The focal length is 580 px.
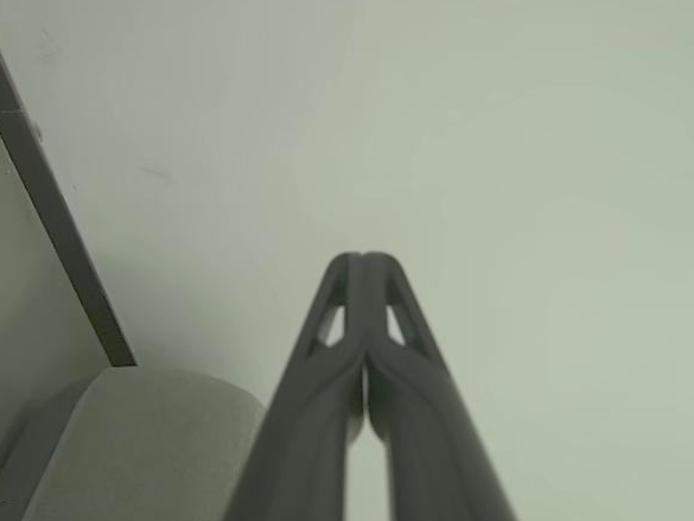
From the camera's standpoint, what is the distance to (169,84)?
1.491ft

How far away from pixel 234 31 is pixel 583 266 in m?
0.335

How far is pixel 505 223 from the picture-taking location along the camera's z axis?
46.3 centimetres

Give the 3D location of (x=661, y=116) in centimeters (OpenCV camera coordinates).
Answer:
(22.9, -10.4, 39.9)

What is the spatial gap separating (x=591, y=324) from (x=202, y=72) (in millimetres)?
398

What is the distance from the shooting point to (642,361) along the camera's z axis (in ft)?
1.789

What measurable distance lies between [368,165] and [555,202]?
0.496 feet

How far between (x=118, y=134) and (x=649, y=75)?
0.427m

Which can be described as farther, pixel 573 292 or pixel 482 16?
pixel 573 292

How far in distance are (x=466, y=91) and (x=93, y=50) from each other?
0.993 feet

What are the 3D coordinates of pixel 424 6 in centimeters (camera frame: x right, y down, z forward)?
(5.4, -17.7, 38.7)

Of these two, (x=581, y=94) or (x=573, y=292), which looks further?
(x=573, y=292)

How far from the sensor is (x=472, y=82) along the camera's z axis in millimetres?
408

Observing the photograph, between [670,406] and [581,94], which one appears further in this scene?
[670,406]

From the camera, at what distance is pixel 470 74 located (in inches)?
15.96

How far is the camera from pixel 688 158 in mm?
412

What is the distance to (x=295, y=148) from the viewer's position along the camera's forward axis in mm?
461

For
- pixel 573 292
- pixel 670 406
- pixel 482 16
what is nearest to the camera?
pixel 482 16

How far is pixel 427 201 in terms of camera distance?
0.464 meters

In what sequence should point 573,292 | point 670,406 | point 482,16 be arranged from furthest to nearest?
point 670,406
point 573,292
point 482,16

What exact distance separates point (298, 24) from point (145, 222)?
0.253m

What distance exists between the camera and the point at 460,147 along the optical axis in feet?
1.427

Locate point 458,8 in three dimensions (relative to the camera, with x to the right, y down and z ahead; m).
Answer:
(0.078, -0.174, 0.384)
